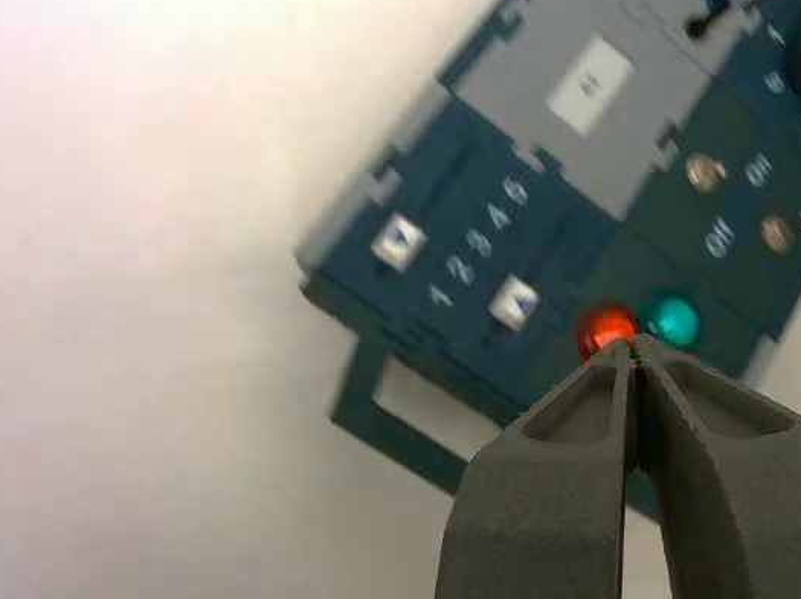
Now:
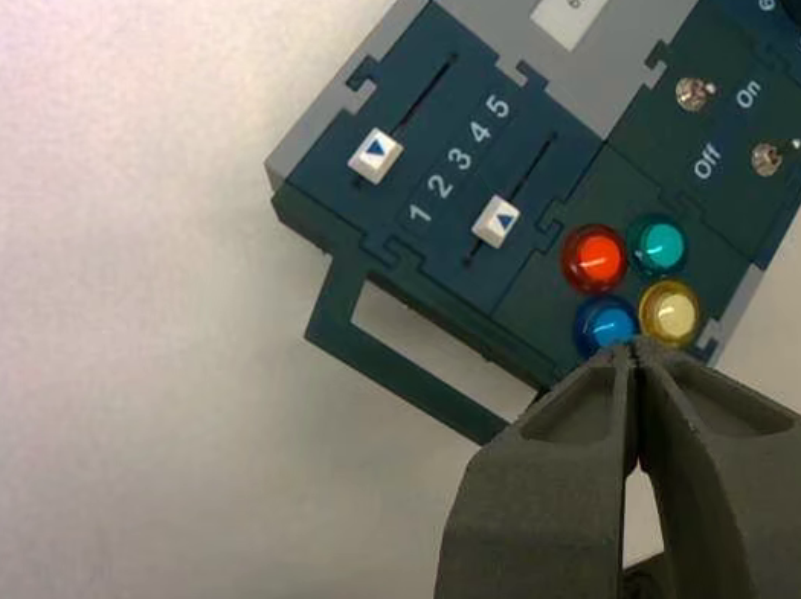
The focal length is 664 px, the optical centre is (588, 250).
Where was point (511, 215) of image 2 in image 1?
[527, 295]
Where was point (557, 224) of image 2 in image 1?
[572, 303]
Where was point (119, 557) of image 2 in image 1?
out of view
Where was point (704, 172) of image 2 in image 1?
[716, 248]
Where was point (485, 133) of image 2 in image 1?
[503, 216]
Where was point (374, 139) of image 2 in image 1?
[397, 226]
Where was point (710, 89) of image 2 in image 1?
[719, 166]
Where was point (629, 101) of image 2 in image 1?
[641, 181]
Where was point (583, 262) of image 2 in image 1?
[598, 338]
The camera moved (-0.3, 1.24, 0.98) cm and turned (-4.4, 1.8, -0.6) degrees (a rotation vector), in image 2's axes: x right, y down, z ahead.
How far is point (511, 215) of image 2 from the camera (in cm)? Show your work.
In image 1: (527, 295)
Lens distortion: small
Without the rotation = (527, 295) rotated by (4.4, -1.8, 0.6) degrees = (506, 243)
Shift in y = 243 − 215 = 28 px
Pixels from centre = 243 − 250 = -7 px
Depth = (focal length × move down − pixels from centre × move ahead) / shift = (664 × 1.24 − (-7) × 0.98) / 28 = (823.36 − (-6.86)) / 28 = 830.22 / 28 = 29.7 cm
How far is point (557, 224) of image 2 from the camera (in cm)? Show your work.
In image 1: (572, 303)
Lens distortion: small
Without the rotation = (572, 303) rotated by (4.4, -1.8, 0.6) degrees = (551, 252)
Shift in y = 252 − 224 = 28 px
Pixels from centre = 252 − 250 = 2 px
Depth = (focal length × move down − pixels from centre × move ahead) / shift = (664 × 1.24 − 2 × 0.98) / 28 = (823.36 − 1.96) / 28 = 821.4 / 28 = 29.3 cm
